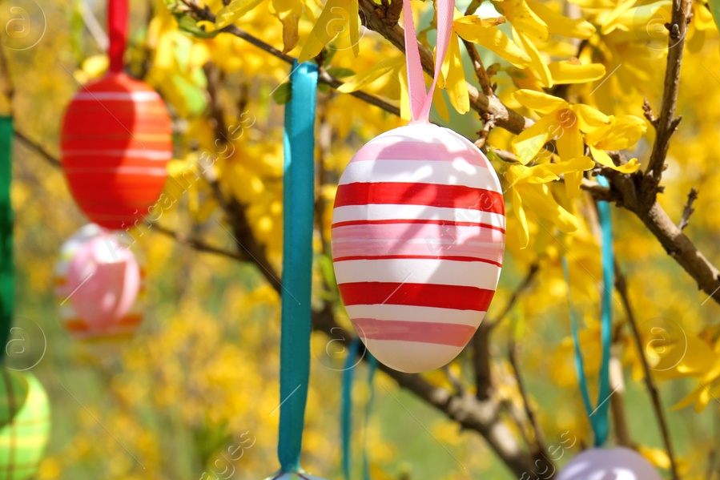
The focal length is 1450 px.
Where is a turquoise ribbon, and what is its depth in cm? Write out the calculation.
Location: (296, 262)
Endpoints: (292, 469), (304, 62)
Size in the image = √((304 − 292)² + (469 − 62)²) = 407 px
Physical size ≈ 10.8 cm
Depth = focal length × physical size / size in the image = 1450 × 10.8 / 407 = 38.5 cm
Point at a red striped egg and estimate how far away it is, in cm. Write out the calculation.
Location: (418, 244)
Endpoints: (413, 372), (426, 123)
Size in the image = √((426 − 413)² + (372 − 123)²) = 249 px
Physical size ≈ 5.8 cm
Depth = focal length × physical size / size in the image = 1450 × 5.8 / 249 = 33.8 cm
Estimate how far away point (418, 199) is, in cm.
33.3
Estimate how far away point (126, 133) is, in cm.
52.2
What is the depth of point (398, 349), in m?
0.34
